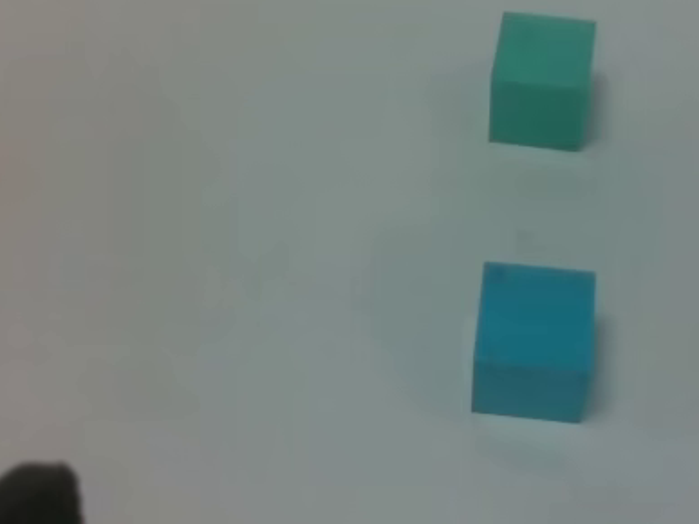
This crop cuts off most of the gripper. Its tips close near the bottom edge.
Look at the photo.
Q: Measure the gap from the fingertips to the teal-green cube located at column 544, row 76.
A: 0.360 metres
